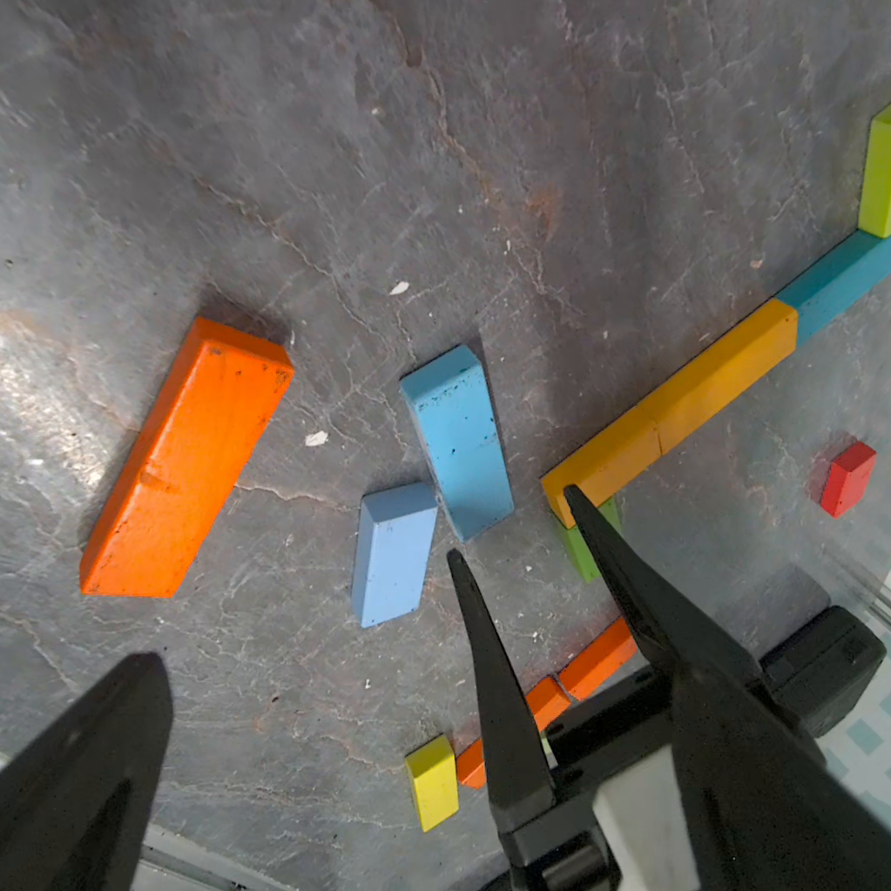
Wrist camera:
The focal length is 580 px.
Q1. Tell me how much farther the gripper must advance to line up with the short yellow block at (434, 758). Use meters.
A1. 0.159 meters.

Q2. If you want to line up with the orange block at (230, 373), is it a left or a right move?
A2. Left.

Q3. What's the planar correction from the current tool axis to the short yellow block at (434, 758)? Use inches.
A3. 0.5 inches right and 11.3 inches down.

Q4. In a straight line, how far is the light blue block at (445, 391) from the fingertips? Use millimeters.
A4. 119 millimeters.

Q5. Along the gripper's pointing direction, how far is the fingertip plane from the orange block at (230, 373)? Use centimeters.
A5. 8.2 centimeters.

